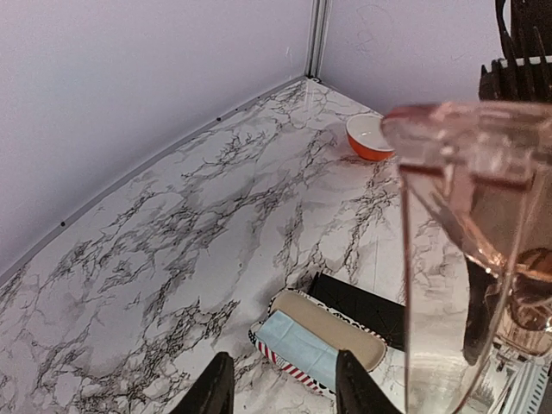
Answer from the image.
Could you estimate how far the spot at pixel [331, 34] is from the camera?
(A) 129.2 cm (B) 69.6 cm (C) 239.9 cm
(B) 69.6 cm
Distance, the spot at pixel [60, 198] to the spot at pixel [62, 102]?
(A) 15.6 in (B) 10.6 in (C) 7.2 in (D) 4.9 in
(C) 7.2 in
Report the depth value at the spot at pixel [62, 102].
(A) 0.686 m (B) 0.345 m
(B) 0.345 m
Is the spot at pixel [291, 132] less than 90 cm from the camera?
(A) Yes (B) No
(A) Yes
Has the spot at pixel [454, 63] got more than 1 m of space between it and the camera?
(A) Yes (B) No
(B) No
